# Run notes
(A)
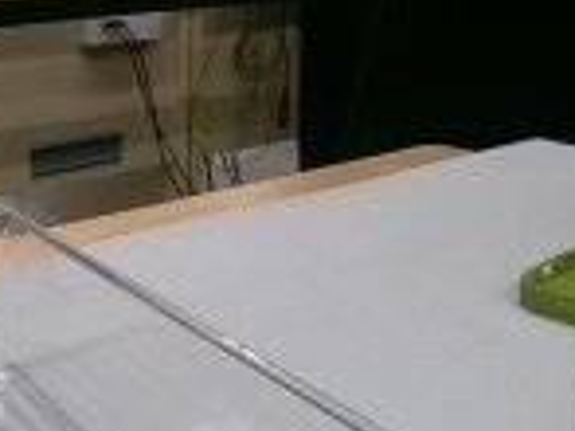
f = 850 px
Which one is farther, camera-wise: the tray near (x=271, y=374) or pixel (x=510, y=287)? pixel (x=510, y=287)
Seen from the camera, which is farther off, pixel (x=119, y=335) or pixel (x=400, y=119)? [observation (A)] pixel (x=400, y=119)
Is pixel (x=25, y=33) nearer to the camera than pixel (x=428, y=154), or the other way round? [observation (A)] pixel (x=428, y=154)
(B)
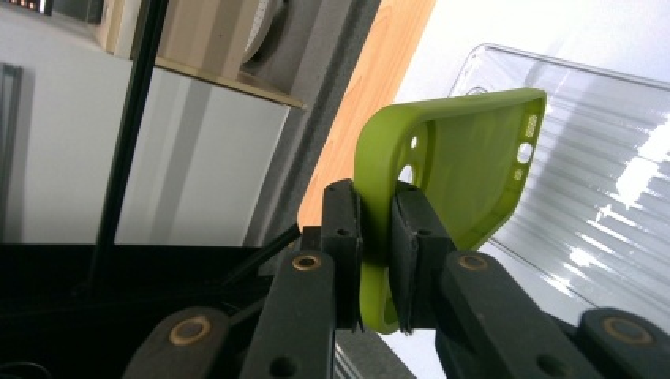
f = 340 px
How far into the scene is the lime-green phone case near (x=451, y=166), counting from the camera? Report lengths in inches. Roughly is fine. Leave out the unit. 5
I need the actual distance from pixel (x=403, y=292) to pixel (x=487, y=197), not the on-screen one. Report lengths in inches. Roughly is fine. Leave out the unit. 5
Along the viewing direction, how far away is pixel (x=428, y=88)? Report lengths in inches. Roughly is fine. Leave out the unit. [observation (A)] 62
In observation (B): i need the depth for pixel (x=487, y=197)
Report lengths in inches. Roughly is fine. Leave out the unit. 7
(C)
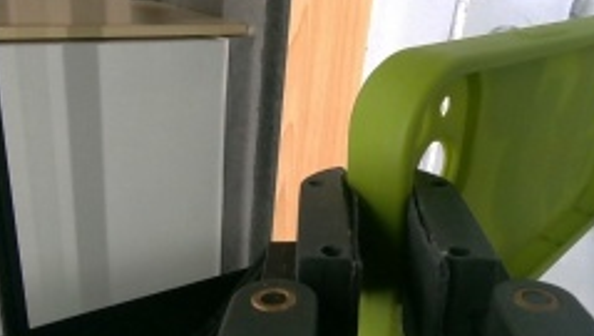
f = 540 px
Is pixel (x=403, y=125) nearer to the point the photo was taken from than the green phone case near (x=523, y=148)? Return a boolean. true
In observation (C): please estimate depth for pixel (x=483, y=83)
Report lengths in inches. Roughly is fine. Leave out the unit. 4
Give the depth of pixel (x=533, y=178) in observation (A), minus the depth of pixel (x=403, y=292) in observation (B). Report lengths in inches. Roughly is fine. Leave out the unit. 24
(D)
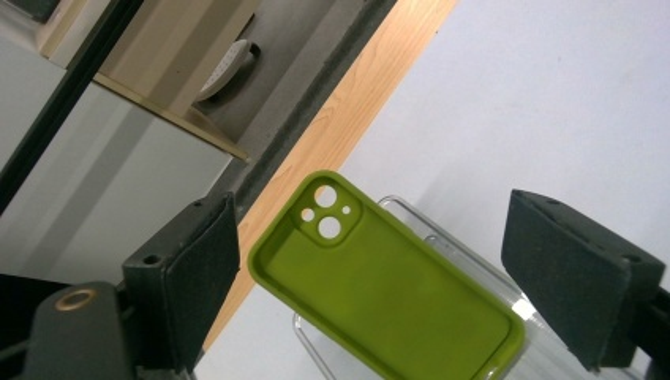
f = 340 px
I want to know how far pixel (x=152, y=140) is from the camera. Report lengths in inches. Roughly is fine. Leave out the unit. 46
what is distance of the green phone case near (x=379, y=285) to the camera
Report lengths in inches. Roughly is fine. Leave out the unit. 8
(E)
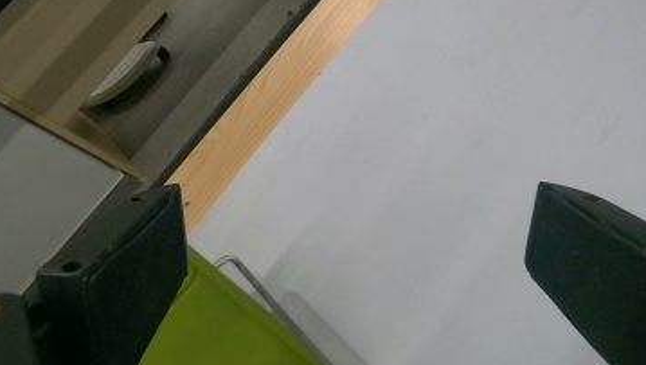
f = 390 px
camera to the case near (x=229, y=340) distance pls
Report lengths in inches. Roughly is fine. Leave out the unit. 8
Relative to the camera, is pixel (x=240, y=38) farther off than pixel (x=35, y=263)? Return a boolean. true
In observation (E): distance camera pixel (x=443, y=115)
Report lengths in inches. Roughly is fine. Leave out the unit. 11
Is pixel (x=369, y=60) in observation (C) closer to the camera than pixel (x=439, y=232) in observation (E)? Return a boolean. false
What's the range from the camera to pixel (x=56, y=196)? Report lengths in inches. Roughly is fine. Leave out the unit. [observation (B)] 42
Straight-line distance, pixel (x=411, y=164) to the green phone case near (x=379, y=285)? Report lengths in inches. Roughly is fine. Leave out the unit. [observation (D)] 5
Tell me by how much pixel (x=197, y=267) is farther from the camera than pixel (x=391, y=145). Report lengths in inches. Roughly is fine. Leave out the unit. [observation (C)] 60
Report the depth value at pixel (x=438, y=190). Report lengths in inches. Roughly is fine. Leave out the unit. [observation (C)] 4
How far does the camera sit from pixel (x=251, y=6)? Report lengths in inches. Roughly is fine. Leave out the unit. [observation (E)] 63
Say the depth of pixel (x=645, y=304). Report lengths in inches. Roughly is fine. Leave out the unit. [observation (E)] 2
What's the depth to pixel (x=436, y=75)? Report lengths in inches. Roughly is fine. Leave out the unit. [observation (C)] 3
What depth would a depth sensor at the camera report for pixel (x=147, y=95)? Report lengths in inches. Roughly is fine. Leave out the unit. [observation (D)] 45
